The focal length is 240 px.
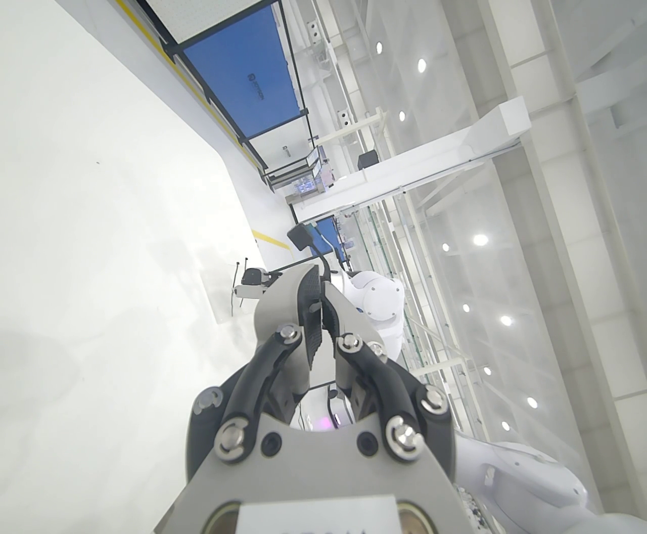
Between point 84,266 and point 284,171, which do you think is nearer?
point 84,266

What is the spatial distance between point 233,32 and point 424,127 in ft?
10.721

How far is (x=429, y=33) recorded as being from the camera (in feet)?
10.145

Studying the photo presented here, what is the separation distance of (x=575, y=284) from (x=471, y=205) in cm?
175.0

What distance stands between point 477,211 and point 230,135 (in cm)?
350.6

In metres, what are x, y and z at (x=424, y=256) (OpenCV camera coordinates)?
(2.172, -0.559, 4.747)

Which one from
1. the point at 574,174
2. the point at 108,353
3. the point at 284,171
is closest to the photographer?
the point at 108,353

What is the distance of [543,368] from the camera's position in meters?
3.111

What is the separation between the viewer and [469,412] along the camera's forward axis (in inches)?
186.01

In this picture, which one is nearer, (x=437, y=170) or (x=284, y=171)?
(x=437, y=170)

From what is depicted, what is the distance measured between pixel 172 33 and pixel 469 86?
327.4 centimetres

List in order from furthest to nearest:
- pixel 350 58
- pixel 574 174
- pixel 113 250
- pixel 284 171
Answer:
1. pixel 350 58
2. pixel 284 171
3. pixel 574 174
4. pixel 113 250

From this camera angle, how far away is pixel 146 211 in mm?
302

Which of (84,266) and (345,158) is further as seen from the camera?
(345,158)

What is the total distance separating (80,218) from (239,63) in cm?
243.7

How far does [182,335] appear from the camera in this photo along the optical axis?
11.45 inches

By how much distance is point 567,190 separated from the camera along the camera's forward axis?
2169 mm

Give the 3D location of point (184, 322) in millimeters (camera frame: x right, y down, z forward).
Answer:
(-181, 53, 301)

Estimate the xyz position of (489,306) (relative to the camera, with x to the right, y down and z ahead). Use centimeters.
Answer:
(276.9, 37.8, 371.5)

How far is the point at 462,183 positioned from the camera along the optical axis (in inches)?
139.10

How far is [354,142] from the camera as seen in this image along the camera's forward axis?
4.612 metres

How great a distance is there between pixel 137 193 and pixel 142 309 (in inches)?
6.34

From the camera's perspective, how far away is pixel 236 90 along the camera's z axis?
2.099 meters
